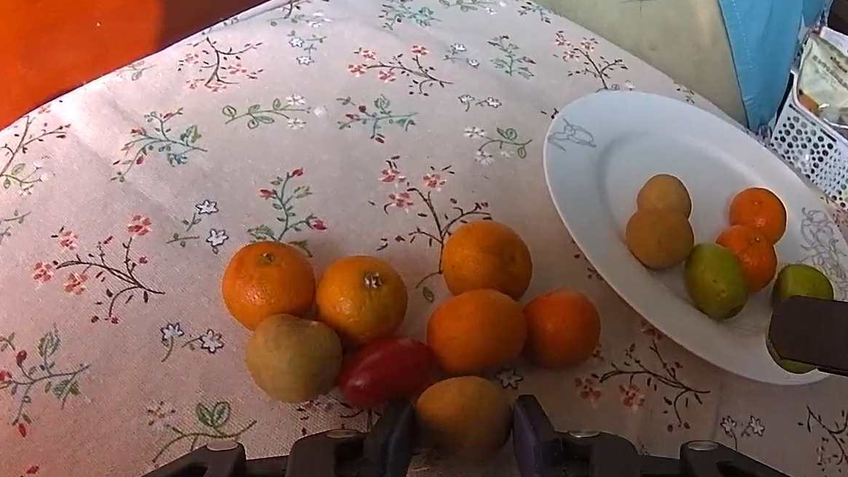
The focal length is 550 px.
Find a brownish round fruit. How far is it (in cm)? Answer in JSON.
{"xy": [462, 416], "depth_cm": 14.6}
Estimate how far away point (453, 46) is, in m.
0.33
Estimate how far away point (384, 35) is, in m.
0.32
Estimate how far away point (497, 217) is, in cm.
24.2
